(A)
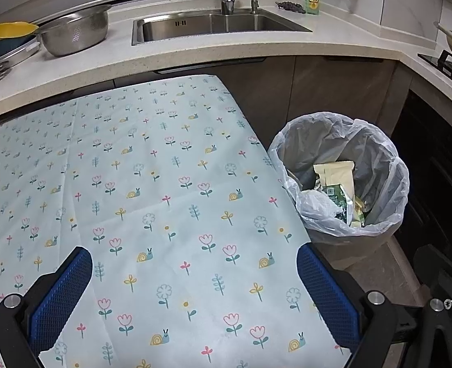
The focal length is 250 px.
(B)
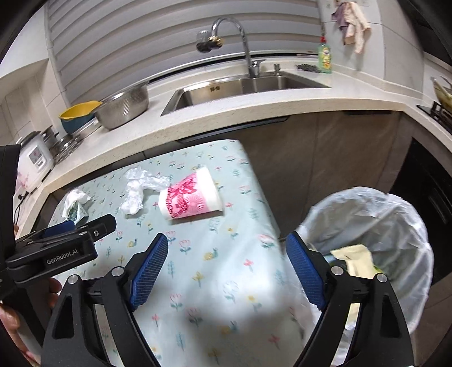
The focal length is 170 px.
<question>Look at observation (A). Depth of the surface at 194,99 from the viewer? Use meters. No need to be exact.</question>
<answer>0.49 m</answer>
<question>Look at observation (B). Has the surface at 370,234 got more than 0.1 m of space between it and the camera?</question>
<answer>Yes</answer>
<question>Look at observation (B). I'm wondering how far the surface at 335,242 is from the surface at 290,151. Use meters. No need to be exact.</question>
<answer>0.30 m</answer>
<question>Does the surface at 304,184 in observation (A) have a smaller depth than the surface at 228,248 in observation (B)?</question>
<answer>No</answer>
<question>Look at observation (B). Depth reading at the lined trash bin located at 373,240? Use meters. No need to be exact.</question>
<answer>0.24 m</answer>
